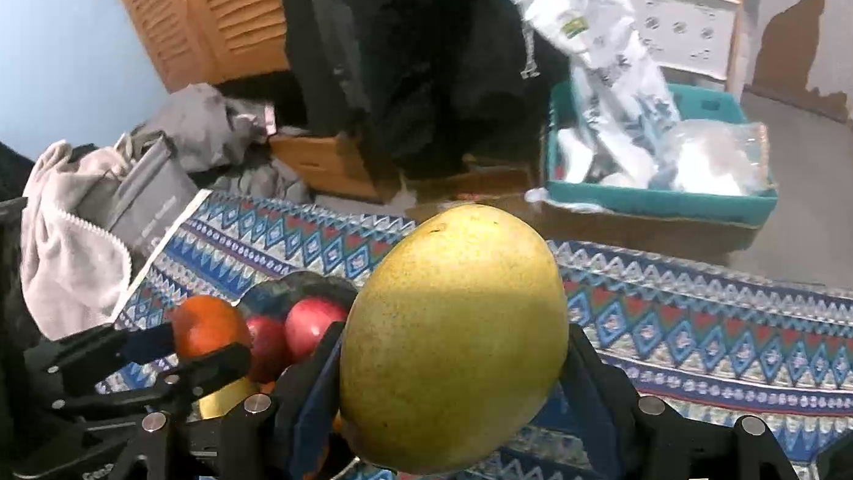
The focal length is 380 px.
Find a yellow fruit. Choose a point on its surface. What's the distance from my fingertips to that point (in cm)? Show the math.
Where the fingertips would meet: at (456, 339), depth ≈ 12.9 cm
Yellow fruit: at (454, 348), depth ≈ 8.3 cm
Ahead = object depth − fingertip depth = 8.3 − 12.9 = -4.6 cm
Right of the fingertips ≈ -0.1 cm
Down from the fingertips ≈ -1.1 cm
Straight-line distance = √(ahead² + right² + down²) = √((-4.6)² + (-0.1)² + (-1.1)²) = 4.7 cm
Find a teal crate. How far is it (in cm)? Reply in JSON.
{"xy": [695, 103], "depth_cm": 55.4}
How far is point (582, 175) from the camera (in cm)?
52.0
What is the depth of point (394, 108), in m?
0.57
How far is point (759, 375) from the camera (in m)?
0.25
